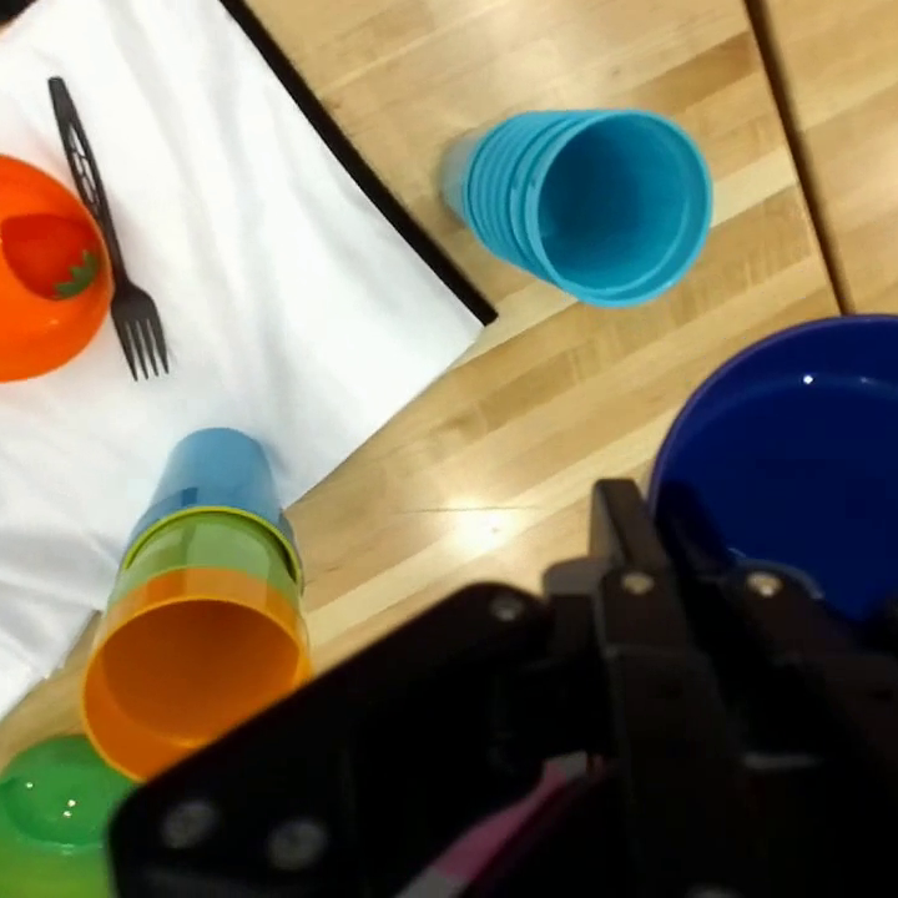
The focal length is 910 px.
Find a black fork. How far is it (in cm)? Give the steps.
Pixel: (134, 313)
Edges: (55, 78), (154, 376)
Apparent size = sqrt((154 - 55)^2 + (376 - 78)^2) = 314 px
Actual size: about 16.7 cm
Distance from the camera = focal length * actual size / apparent size = 910 * 16.7 / 314 = 48.4 cm
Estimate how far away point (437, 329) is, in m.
0.581
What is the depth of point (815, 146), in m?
0.610
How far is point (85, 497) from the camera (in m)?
0.557
